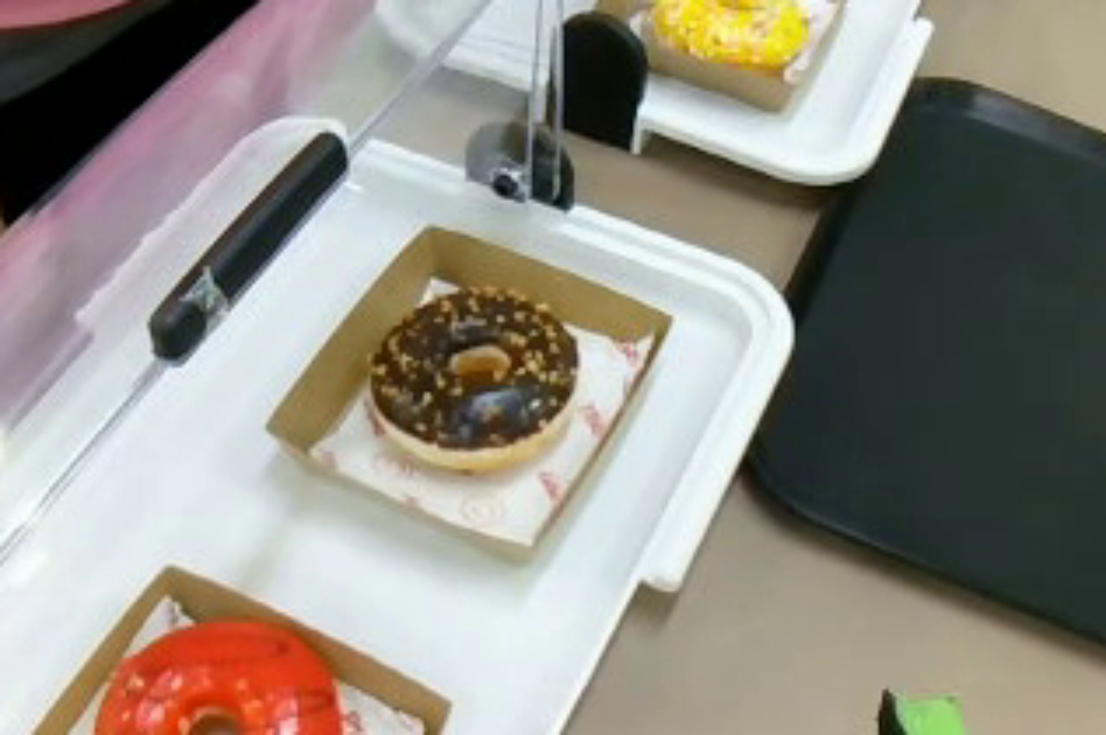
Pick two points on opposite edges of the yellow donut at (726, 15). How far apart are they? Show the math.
Physical span ≈ 9.2 cm
Edges: (655, 0), (806, 30)
Span in pixels = √((806 − 655)² + (30 − 0)²) = 154 px
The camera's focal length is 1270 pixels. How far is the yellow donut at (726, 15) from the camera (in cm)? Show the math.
Depth = focal length × physical span ÷ span in pixels = 1270 × 9.2 ÷ 154 = 75.9 cm
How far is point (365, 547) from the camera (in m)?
0.525
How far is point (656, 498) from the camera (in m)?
0.538
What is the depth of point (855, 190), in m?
0.668
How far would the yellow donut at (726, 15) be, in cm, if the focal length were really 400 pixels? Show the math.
Depth = focal length × physical span ÷ span in pixels = 400 × 9.2 ÷ 154 = 23.9 cm
